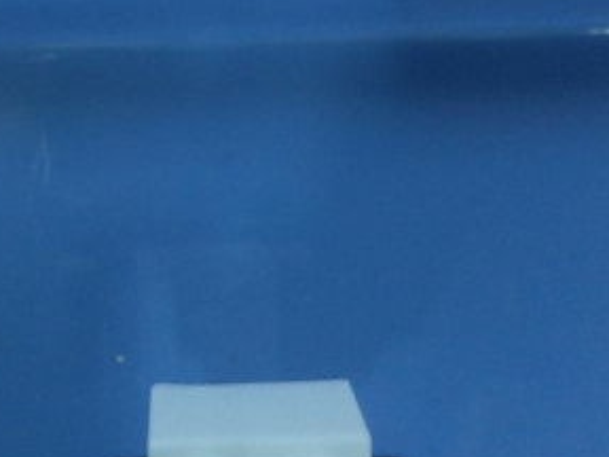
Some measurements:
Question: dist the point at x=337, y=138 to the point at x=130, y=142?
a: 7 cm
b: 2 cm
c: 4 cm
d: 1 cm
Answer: c

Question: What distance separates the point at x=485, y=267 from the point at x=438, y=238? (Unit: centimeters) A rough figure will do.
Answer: 1 cm.

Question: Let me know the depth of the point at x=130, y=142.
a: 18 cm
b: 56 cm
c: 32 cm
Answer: a

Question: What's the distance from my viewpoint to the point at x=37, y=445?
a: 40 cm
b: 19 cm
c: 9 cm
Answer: b

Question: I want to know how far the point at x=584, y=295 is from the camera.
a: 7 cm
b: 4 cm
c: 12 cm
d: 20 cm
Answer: d

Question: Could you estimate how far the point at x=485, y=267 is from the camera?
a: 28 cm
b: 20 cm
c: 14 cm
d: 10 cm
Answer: b

